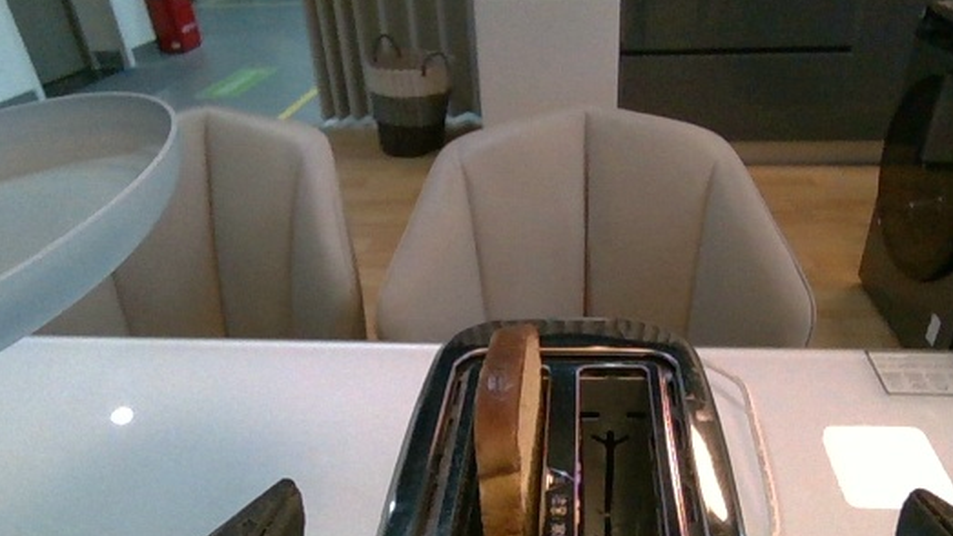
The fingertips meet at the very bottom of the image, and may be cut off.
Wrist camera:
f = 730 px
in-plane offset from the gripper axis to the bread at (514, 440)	left: 2 cm; down: 11 cm
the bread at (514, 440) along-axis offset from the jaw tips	16 cm
